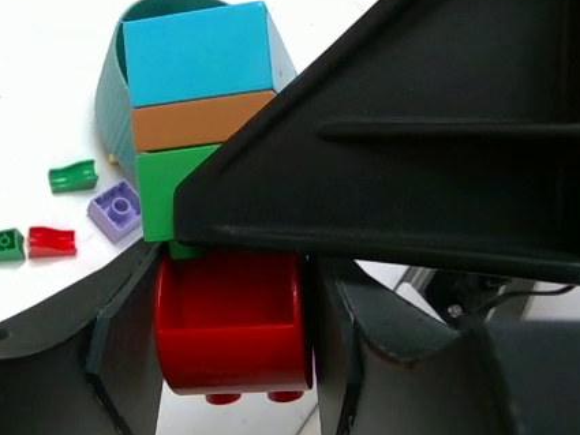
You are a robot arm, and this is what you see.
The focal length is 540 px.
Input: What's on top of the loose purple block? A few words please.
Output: a round raised stud
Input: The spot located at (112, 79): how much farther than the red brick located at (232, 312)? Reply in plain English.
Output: The spot located at (112, 79) is farther by 0.237 m.
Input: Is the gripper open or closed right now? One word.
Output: Closed
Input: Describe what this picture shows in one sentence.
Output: A black gripper holds a stack of toy blocks in red, green, brown and blue above a white surface, with a teal container and a few small loose blocks nearby.
